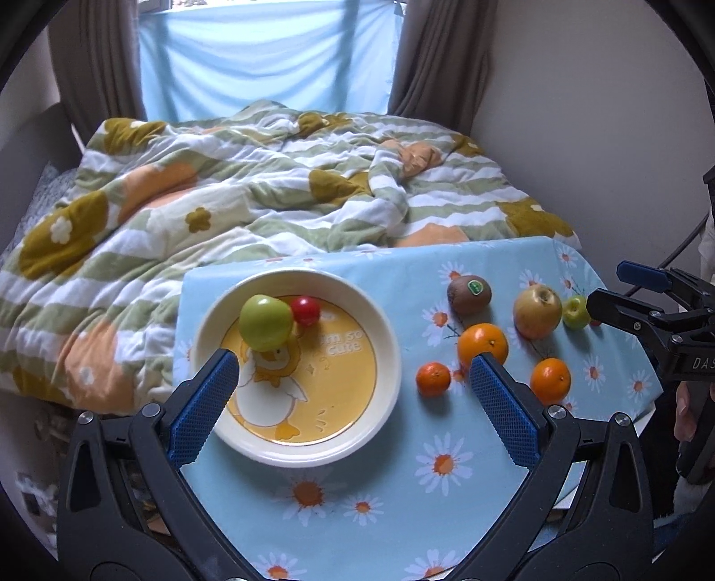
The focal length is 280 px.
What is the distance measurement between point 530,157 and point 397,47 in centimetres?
82.1

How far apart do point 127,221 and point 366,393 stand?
712 mm

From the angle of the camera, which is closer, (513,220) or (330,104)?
(513,220)

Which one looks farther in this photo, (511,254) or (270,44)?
(270,44)

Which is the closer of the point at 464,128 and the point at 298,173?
the point at 298,173

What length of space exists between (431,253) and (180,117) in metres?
1.451

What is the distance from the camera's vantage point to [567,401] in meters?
0.258

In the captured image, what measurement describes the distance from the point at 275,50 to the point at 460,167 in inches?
40.47

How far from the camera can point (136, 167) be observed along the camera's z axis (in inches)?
23.04

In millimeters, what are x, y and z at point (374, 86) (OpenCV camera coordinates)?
(103, -1018, 1253)

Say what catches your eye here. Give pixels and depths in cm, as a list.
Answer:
- cream bowl [389, 340]: 26.0 cm
- small green apple [575, 313]: 30.8 cm
- small red fruit [305, 311]: 27.1 cm
- kiwi [469, 295]: 30.6 cm
- striped flowered quilt [233, 197]: 61.7 cm
- yellowish apple [537, 312]: 28.4 cm

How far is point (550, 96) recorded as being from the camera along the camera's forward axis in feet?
2.342

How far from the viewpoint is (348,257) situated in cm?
36.7

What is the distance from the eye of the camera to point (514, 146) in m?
1.001

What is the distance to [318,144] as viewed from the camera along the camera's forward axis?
90.8 centimetres

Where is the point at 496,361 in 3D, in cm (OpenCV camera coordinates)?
(5.7, 3.5, 9.6)

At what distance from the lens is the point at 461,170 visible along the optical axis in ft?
2.939

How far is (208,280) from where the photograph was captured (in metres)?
0.315
